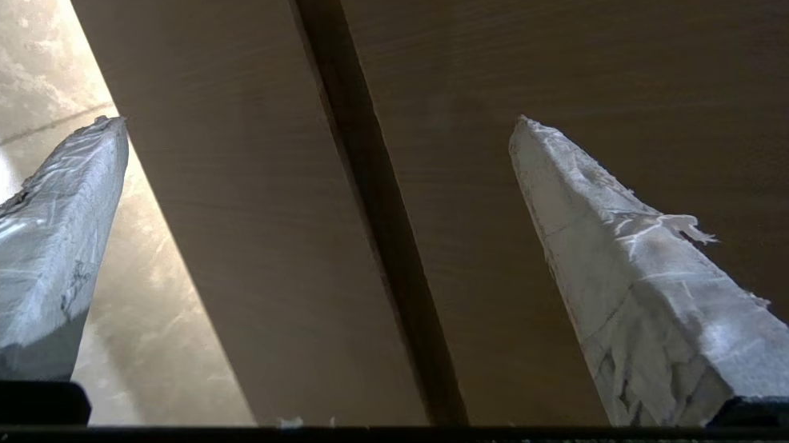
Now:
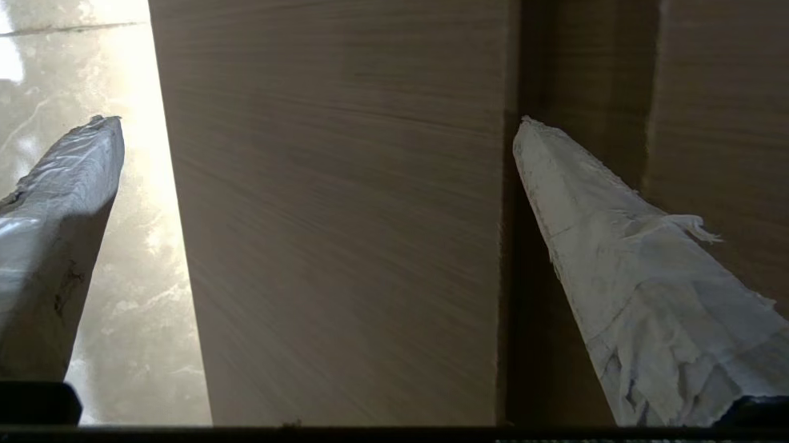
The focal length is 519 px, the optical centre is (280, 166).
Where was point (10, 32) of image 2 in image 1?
out of view
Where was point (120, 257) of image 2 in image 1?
[132, 297]
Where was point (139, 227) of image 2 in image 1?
[141, 269]
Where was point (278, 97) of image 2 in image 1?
[221, 138]
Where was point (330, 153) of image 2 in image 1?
[261, 163]
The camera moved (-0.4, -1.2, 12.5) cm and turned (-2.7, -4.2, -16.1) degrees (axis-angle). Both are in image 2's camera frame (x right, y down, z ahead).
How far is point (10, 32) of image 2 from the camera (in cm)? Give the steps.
Match in image 1: out of view, so can't triangulate
Estimated depth ≈ 45.4 cm
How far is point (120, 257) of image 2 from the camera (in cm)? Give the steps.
Match in image 1: (132, 297)
Lens distortion: small
With the camera's turn undone = (132, 297) rotated by (2.7, 4.2, 16.1) degrees = (147, 230)
Parallax in x = 147 - 120 = 27 px
Pixels from centre = 147 - 280 = -133 px
Depth = (focal length × move right - pixels from centre × move ahead) / parallax = (519 × (-0.4) - (-133) × 12.5) / 27 = (-207.6 - (-1662.5)) / 27 = 1454.9 / 27 = 53.9 cm
